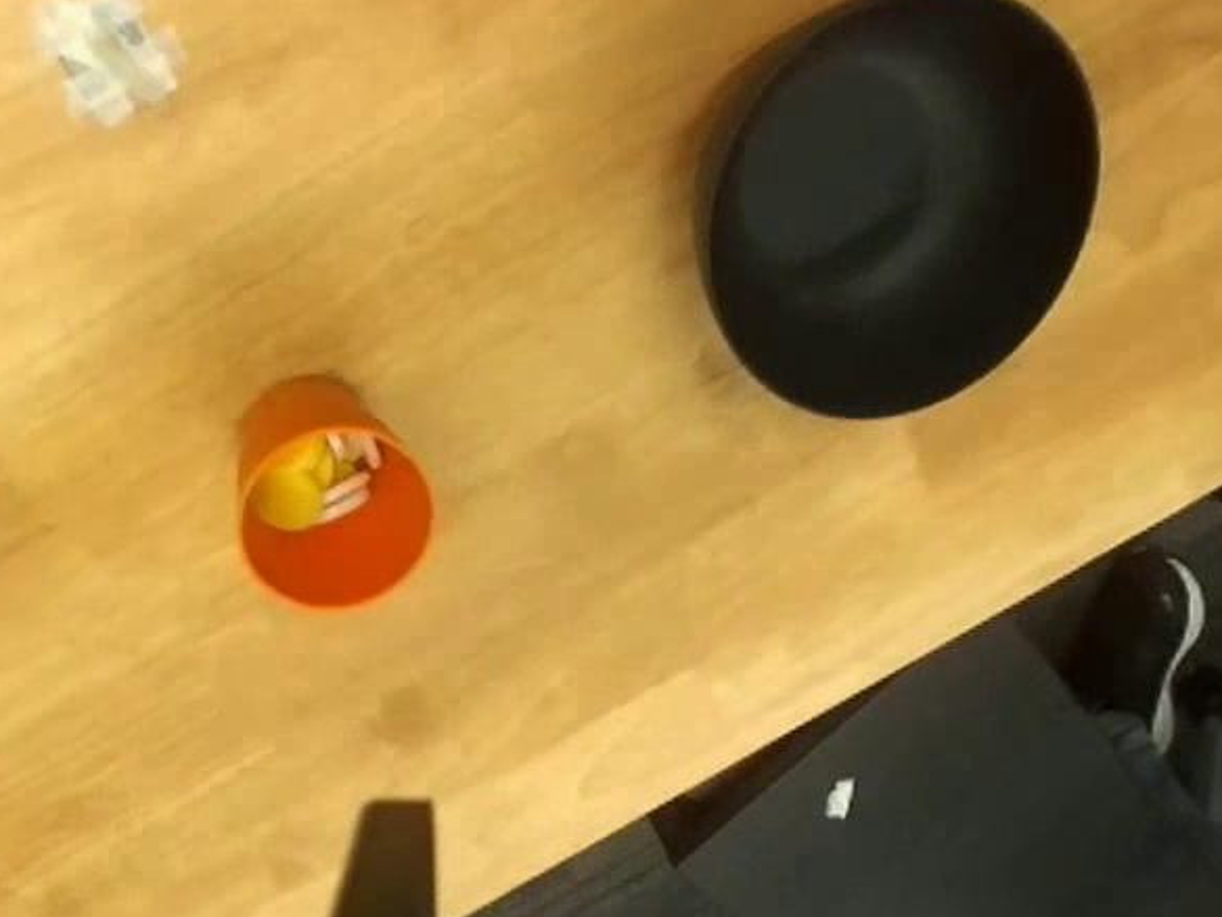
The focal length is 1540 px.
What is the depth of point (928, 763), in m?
1.219
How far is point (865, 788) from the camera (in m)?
1.217
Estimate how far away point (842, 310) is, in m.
0.679
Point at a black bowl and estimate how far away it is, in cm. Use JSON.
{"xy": [900, 199], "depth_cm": 66.9}
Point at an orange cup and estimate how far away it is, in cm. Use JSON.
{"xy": [352, 557], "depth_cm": 62.0}
